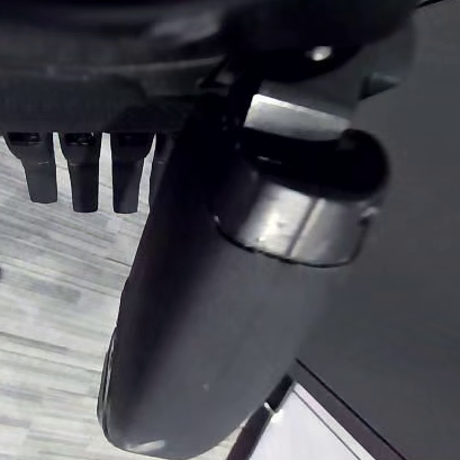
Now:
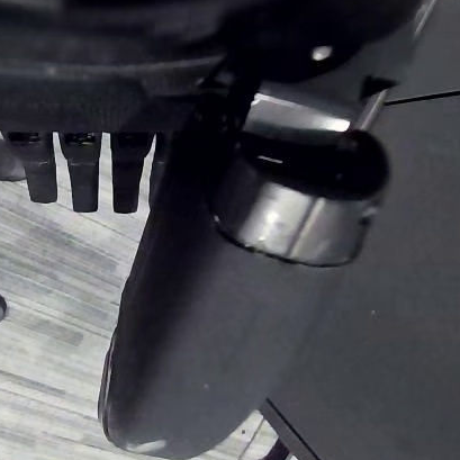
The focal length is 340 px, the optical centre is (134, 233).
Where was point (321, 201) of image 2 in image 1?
on the gripper
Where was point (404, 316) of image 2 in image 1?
[399, 232]
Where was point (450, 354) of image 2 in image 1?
[447, 262]
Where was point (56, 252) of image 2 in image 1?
[46, 210]
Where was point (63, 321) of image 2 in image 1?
[59, 280]
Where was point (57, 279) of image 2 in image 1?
[49, 238]
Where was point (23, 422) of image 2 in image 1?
[28, 380]
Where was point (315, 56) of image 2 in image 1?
on the gripper
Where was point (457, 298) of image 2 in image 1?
[453, 206]
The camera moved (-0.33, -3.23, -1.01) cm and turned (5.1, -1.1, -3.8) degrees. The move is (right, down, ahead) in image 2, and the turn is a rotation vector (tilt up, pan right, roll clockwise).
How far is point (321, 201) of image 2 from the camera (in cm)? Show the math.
In image 1: it moves with the camera, so can't triangulate
Depth: about 4.7 cm
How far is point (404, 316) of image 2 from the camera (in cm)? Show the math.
In image 1: (399, 232)
Lens distortion: small
Without the rotation = (399, 232) rotated by (-5.1, 1.1, 3.8) degrees = (410, 281)
Parallax in y = 281 - 316 = -35 px
Pixels from centre = 281 - 233 = 48 px
Depth = (focal length * move down - pixels from centre * move ahead) / parallax = (340 * (-3.23) - 48 * (-1.01)) / (-35) = (-1098.2 - (-48.48)) / (-35) = -1049.72 / (-35) = 30.0 cm
